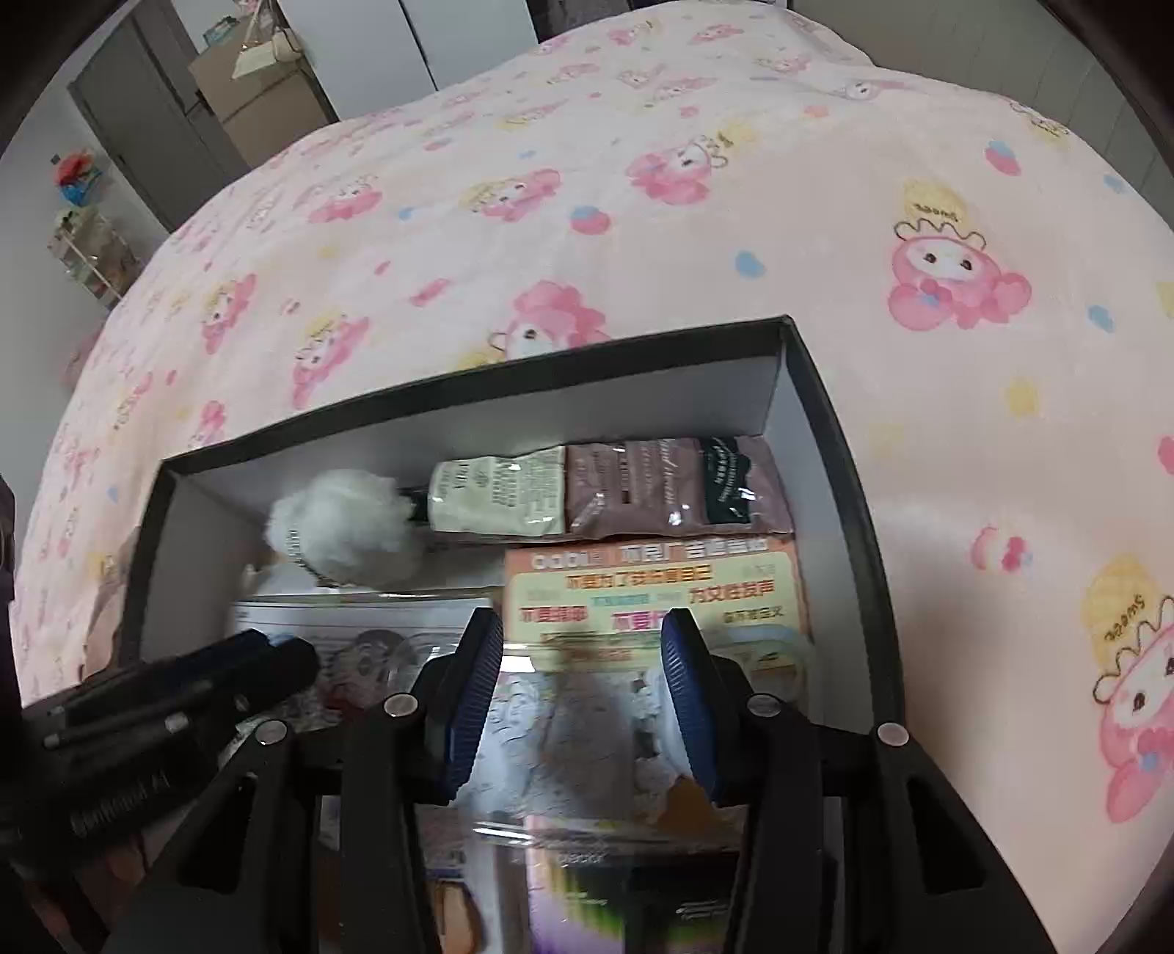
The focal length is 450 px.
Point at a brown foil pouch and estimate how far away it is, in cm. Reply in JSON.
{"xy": [676, 481], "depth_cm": 15.2}
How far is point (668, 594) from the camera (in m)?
0.150
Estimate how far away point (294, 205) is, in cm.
42.5
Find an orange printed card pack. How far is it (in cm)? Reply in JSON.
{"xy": [654, 588], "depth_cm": 15.2}
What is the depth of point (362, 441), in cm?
15.6
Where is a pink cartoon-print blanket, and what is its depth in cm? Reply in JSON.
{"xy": [661, 243], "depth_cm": 22.7}
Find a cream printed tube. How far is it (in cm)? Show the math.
Position in the image: (500, 490)
Endpoints: (428, 493), (565, 493)
Size in pixels = 565 - 428 = 137 px
True size ≈ 5.0 cm
Distance from the camera = focal length · true size / size in pixels = 450 · 5.0 / 137 = 16.4 cm
